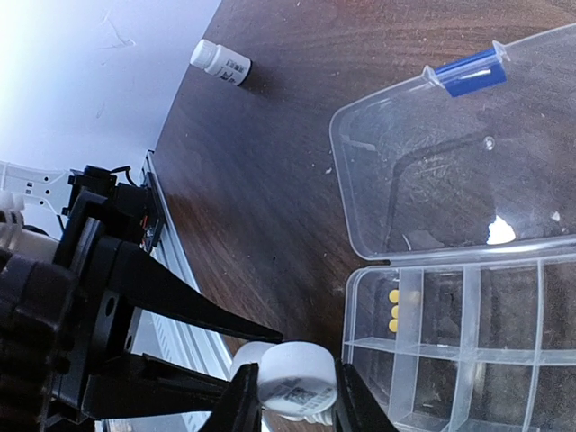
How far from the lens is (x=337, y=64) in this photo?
18.7cm

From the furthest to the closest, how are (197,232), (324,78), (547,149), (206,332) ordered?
1. (197,232)
2. (206,332)
3. (324,78)
4. (547,149)

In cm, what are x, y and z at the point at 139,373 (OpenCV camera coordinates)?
(-6.4, 6.7, 10.5)

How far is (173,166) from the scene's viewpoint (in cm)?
43.5

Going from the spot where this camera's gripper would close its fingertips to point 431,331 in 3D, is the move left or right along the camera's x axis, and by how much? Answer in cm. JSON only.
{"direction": "right", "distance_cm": 5.4}

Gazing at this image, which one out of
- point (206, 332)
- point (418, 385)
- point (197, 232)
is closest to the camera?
point (418, 385)

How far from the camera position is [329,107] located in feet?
0.605

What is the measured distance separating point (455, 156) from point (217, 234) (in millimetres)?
209

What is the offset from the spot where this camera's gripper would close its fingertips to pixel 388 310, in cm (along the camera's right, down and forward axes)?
(4.1, -1.2, 3.3)

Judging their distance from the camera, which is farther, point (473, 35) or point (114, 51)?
point (114, 51)

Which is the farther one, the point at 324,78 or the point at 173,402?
the point at 324,78

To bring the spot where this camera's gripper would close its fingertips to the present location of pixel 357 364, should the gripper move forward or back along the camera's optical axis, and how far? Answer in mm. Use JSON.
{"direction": "forward", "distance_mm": 38}

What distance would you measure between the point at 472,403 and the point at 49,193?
490mm

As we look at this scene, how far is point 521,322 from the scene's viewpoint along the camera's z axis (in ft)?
0.264

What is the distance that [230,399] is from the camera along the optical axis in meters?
0.069

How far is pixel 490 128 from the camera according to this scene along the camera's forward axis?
0.104 metres

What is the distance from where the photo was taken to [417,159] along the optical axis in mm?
130

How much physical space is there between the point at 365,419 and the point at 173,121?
548 millimetres

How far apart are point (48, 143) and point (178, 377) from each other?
662mm

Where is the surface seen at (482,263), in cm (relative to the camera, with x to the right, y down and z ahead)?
(7.1, 1.8, 9.8)

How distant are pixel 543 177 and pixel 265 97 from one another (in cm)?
22.4

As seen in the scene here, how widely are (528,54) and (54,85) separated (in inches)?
28.85

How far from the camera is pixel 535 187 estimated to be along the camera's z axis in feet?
0.282

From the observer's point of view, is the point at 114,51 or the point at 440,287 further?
the point at 114,51

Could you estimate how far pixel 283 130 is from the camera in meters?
0.219

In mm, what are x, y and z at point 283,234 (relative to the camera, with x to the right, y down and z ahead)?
(-6, 13, 196)

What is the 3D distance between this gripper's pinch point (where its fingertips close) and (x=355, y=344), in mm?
45
